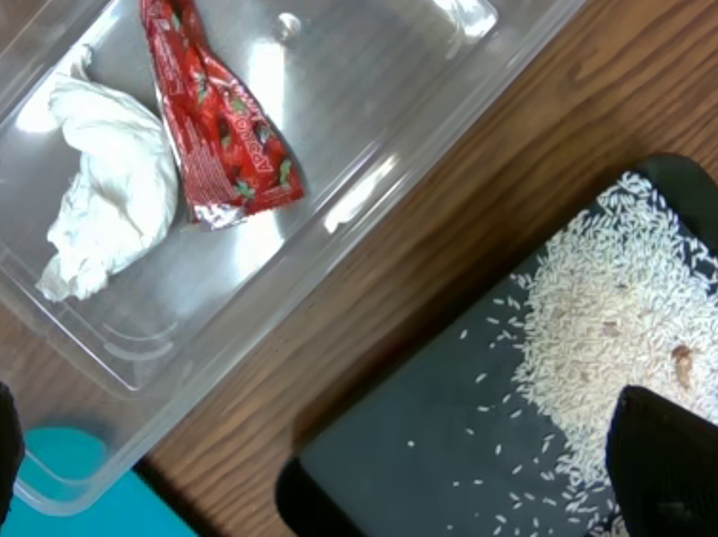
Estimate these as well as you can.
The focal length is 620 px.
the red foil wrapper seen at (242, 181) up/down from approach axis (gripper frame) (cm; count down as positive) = +5.4
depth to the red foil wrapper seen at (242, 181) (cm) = 31.3
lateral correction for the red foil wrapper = left
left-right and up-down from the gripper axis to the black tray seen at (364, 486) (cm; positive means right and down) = [+3.0, +23.1]
